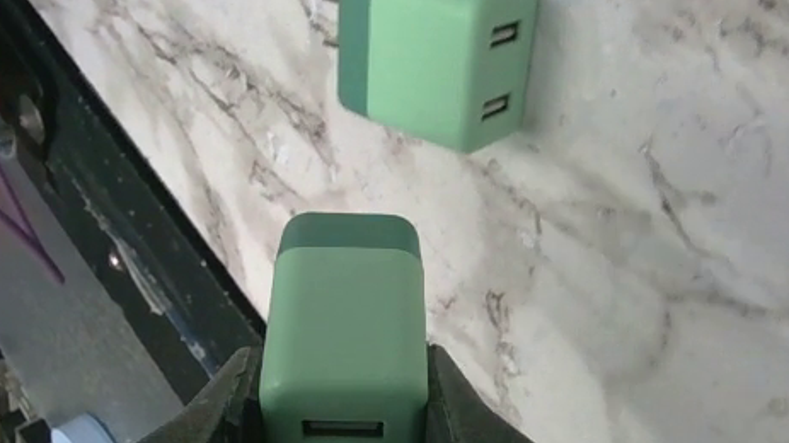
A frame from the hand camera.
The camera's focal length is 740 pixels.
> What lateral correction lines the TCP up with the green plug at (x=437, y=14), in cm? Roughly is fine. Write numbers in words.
right two centimetres
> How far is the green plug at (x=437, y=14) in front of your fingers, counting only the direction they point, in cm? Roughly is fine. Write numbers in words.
seven centimetres
